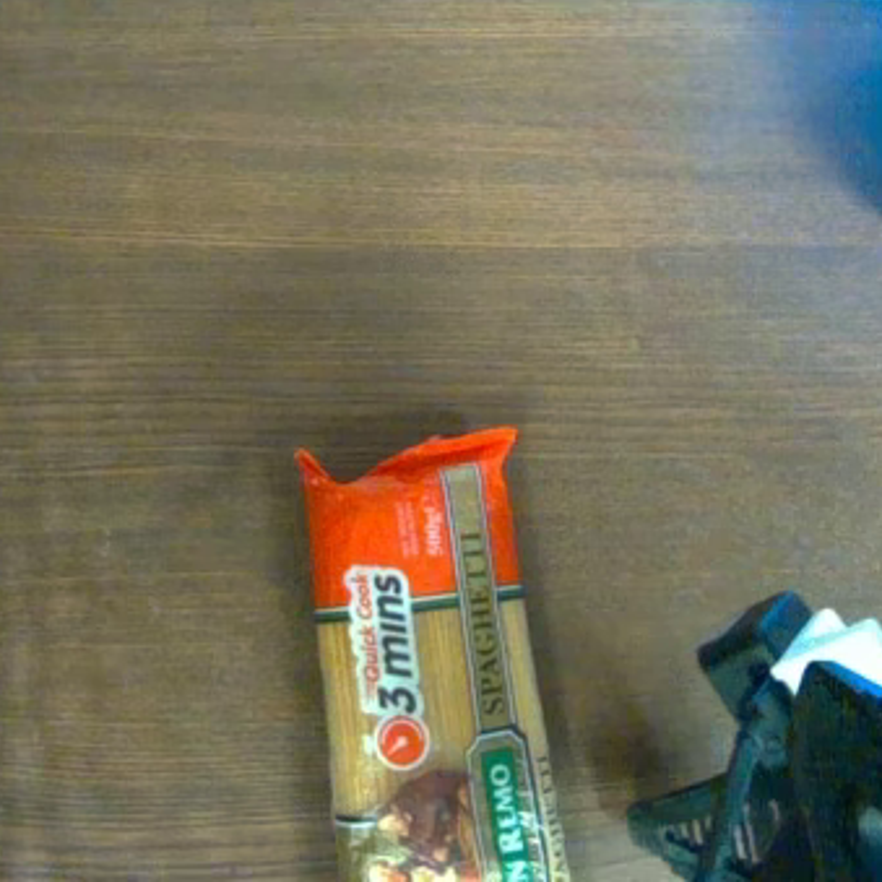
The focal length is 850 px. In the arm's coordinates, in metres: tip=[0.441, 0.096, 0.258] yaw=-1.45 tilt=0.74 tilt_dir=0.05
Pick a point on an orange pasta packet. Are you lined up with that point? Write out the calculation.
Orange pasta packet: pixel (443, 792)
Going straight down, the gripper lands at: (340, 673)
Gap right in the image: about 0.039 m
Gap up in the image: about -0.042 m
Image right, in the arm's axes = (cos(yaw), sin(yaw)) = (cos(-1.45), sin(-1.45)) = (0.121, -0.993)
Image up, in the arm's axes = (-sin(yaw), cos(yaw)) = (0.993, 0.121)
Move = gap right * image right + gap up * image up = 0.039 * (0.121, -0.993) + (-0.042) * (0.993, 0.121) = (-0.037, -0.044) m
Goal = tip + move = (0.441, 0.096) + (-0.037, -0.044) = (0.404, 0.052) m
Distance to move = sqrt((-0.037)^2 + (-0.044)^2) = 0.057 m
Lined up (within 0.02 m)? 0.057 >= 0.02, so no
